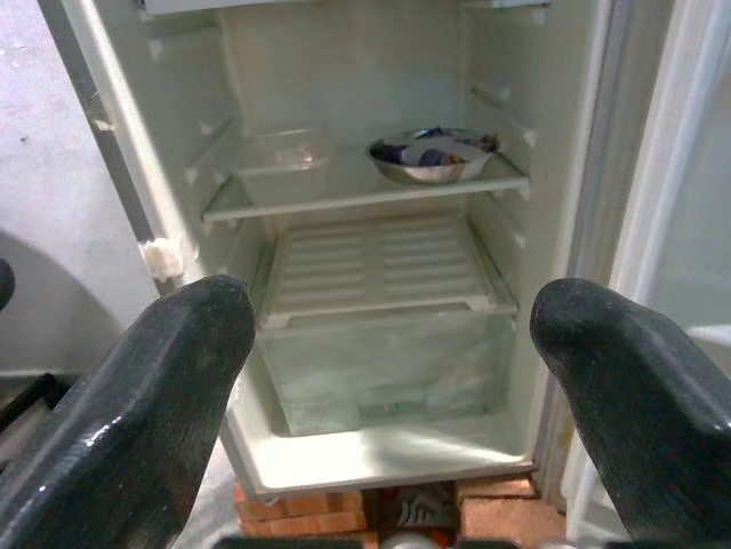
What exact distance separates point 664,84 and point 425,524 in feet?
2.61

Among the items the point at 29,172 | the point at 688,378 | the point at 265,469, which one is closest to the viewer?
the point at 688,378

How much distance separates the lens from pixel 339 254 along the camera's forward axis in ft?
2.41

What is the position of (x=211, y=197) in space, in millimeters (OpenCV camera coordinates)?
(-185, -90, 560)

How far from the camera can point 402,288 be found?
0.64 metres

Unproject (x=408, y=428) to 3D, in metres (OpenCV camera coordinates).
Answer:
(0.067, 0.248, 0.738)

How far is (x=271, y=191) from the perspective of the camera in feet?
1.71

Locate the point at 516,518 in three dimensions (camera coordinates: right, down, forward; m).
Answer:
(0.215, 0.352, 0.659)

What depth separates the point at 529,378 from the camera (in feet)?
2.03

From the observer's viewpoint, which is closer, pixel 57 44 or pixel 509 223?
pixel 57 44

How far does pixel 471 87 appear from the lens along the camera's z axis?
688 mm

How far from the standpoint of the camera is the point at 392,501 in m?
0.88

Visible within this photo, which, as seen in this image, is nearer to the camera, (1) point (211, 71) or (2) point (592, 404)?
(2) point (592, 404)

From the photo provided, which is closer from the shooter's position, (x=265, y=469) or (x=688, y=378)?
(x=688, y=378)

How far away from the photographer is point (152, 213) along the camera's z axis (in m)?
0.44

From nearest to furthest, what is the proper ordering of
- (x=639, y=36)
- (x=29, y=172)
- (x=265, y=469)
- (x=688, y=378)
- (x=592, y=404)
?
(x=688, y=378) < (x=592, y=404) < (x=639, y=36) < (x=265, y=469) < (x=29, y=172)

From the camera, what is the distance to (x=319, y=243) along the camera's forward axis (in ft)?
2.52

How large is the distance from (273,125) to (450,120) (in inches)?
10.89

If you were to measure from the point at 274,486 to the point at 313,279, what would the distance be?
12.24 inches

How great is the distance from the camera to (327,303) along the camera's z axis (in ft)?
2.08

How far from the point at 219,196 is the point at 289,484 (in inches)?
16.94

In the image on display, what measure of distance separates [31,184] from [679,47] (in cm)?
101.6

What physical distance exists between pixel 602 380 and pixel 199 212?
19.98 inches
